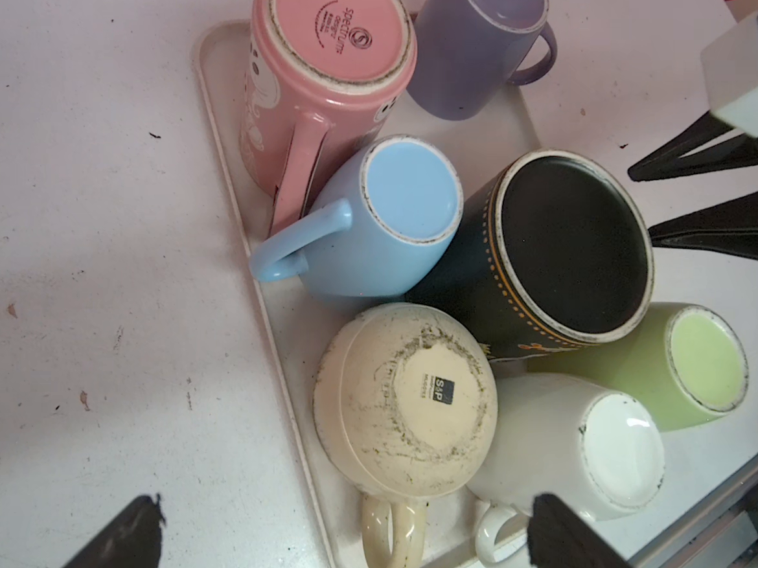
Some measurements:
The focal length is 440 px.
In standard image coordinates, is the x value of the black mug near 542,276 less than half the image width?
no
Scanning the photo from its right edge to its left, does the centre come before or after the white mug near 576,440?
after
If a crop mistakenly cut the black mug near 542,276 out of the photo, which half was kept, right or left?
left
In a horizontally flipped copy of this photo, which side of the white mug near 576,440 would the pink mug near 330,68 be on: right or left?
right
